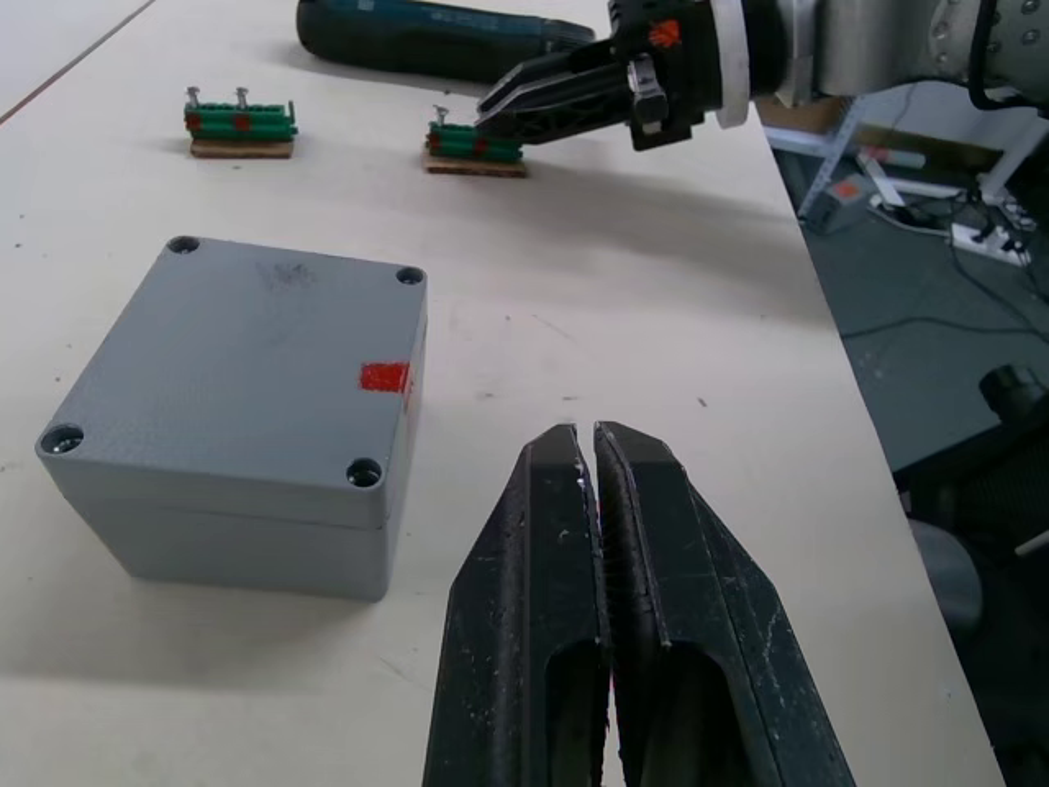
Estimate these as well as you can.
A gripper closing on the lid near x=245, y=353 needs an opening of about 0.071 m.
